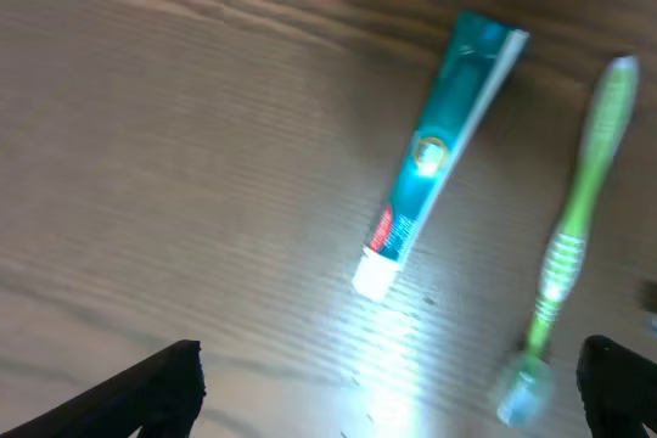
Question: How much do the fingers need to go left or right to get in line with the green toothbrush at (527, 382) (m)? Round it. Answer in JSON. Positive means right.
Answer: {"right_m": 0.08}

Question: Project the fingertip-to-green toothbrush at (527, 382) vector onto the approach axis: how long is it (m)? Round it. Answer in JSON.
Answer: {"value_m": 0.08}

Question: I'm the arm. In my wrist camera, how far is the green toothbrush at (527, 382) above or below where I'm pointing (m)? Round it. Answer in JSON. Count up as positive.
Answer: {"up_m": -0.10}

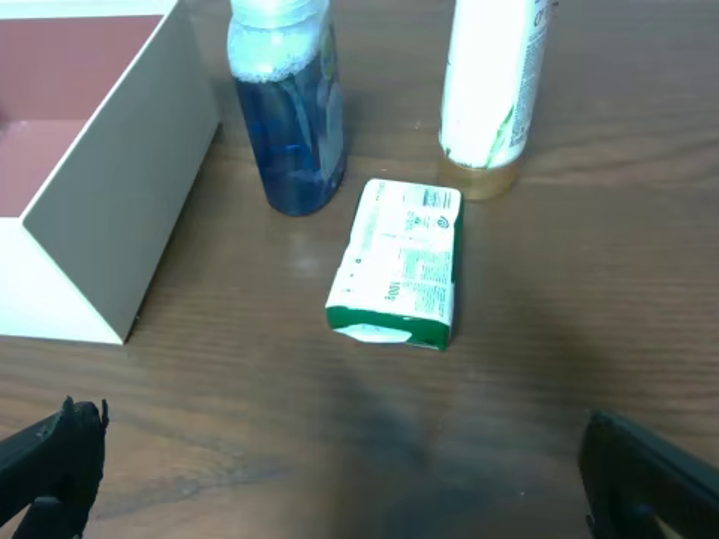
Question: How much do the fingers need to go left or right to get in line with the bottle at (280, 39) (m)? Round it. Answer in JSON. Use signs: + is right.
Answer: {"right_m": -0.03}

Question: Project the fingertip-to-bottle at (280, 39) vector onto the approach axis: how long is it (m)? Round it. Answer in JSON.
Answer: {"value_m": 0.17}

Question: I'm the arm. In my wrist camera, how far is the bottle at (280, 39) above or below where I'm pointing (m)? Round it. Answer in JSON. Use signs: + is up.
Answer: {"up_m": 0.07}

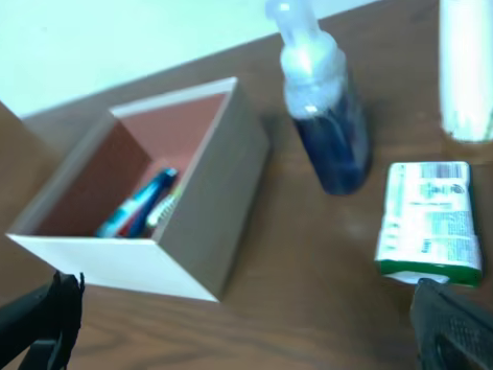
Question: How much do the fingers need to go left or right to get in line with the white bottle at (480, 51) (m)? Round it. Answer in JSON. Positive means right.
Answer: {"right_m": 0.14}

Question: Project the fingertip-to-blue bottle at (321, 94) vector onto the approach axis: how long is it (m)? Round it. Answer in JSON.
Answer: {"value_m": 0.17}

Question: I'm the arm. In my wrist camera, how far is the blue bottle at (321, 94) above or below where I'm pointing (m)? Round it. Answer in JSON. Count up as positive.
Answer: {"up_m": 0.03}

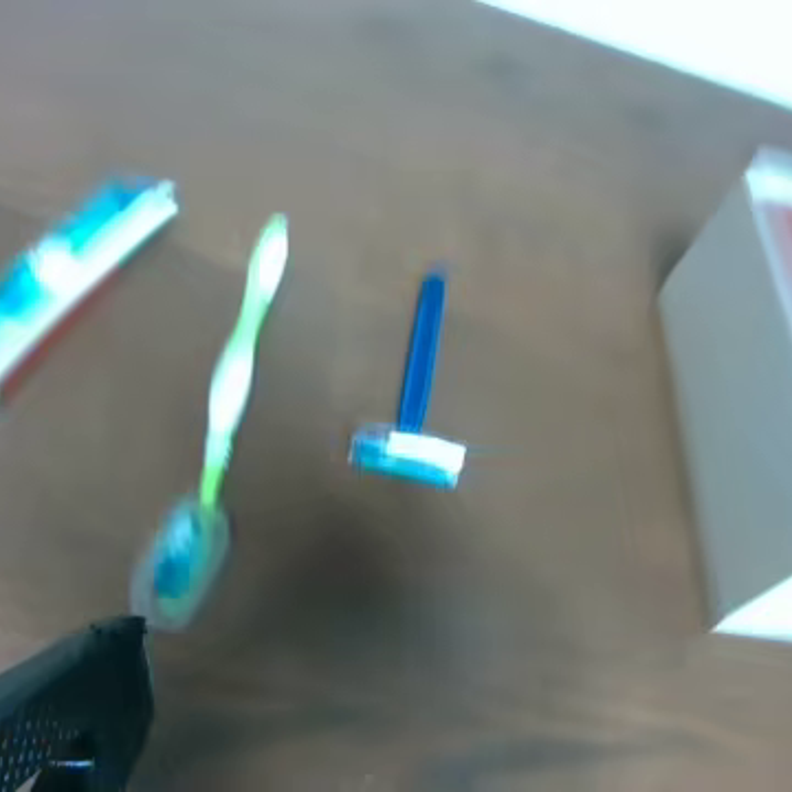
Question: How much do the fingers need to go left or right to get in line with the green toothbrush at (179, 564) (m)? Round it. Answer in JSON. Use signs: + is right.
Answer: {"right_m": -0.10}

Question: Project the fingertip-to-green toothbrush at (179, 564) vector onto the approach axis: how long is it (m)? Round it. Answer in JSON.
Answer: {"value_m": 0.12}

